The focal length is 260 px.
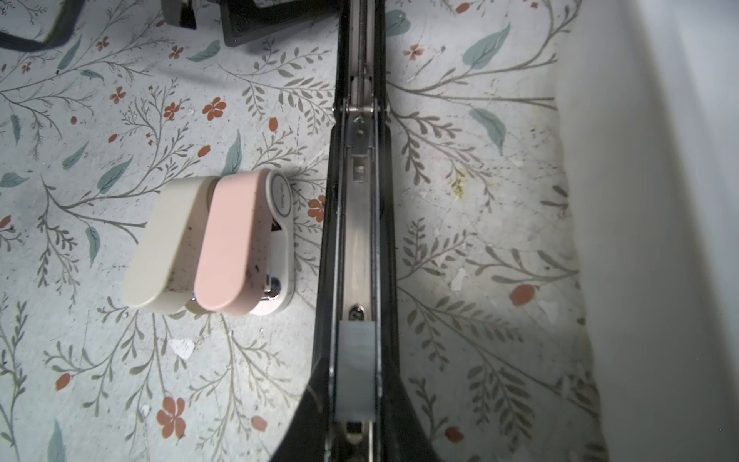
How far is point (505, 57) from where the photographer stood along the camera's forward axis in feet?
0.453

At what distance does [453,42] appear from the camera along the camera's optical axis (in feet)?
0.483

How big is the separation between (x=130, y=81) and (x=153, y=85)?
0.080 ft

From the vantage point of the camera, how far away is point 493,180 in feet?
0.409

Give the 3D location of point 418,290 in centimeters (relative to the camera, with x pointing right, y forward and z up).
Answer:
(2.9, 12.0, -2.9)

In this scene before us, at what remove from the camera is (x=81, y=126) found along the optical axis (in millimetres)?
199

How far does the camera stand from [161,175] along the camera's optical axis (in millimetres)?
170

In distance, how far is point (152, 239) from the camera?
11.4 centimetres

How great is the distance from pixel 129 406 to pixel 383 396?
0.497 feet

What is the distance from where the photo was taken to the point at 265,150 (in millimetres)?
157

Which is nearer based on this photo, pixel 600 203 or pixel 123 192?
pixel 600 203

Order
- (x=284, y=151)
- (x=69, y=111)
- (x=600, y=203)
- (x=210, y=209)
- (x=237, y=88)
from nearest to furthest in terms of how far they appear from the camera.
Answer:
(x=600, y=203) → (x=210, y=209) → (x=284, y=151) → (x=237, y=88) → (x=69, y=111)

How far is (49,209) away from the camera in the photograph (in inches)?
7.28

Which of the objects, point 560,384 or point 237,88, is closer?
point 560,384

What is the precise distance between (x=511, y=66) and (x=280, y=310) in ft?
0.555

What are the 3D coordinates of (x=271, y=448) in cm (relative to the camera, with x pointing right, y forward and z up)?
(-3.8, 11.7, -9.5)

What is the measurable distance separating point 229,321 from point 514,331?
13.6 centimetres

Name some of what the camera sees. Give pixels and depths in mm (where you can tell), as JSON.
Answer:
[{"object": "staple strip", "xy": [356, 356], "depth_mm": 82}, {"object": "open stapler", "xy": [360, 223]}]
